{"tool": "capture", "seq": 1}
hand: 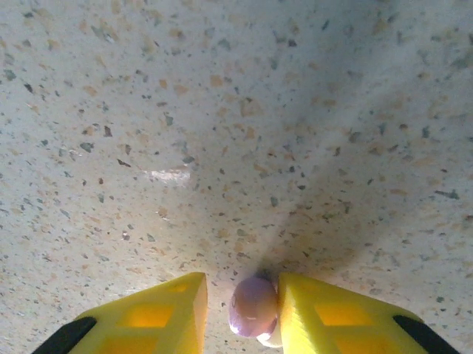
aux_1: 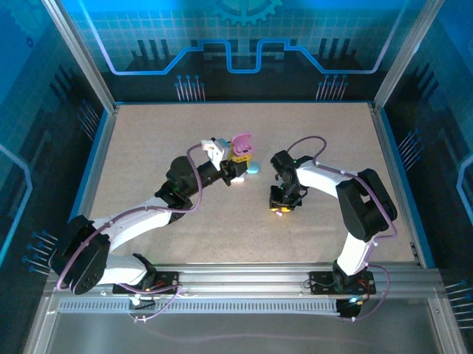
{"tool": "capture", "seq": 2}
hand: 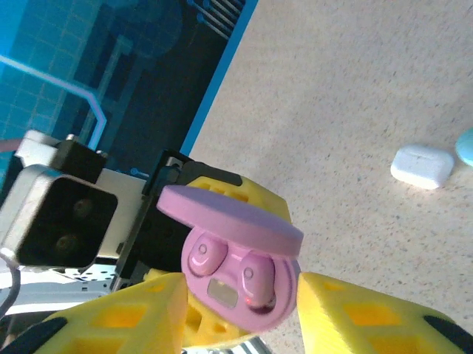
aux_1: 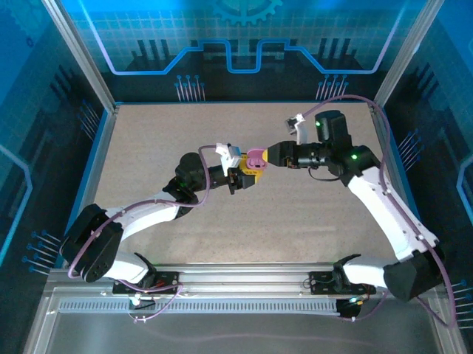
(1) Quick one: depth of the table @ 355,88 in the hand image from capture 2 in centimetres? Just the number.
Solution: 43.8
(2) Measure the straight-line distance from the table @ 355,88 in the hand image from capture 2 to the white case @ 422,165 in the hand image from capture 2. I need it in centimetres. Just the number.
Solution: 17.2
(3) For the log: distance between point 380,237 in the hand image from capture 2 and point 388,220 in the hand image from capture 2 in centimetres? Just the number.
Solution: 2.3
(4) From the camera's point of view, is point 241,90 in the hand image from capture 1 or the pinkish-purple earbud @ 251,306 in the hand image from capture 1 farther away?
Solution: pinkish-purple earbud @ 251,306 in the hand image from capture 1
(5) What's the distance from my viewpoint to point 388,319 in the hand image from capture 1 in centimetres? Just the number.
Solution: 6.1
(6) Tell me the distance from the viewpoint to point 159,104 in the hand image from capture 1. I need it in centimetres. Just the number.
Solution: 7.3
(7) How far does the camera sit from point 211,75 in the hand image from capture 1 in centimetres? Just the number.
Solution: 6.6
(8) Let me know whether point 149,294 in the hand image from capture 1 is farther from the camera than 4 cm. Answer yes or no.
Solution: yes
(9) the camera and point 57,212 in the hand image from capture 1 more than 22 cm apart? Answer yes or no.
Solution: no
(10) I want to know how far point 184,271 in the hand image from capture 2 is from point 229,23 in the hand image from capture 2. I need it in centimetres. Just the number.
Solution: 78.7
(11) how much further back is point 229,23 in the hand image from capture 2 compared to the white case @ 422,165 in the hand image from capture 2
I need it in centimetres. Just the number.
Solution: 45.3
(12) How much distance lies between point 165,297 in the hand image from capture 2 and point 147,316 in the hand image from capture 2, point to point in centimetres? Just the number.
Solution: 0.9
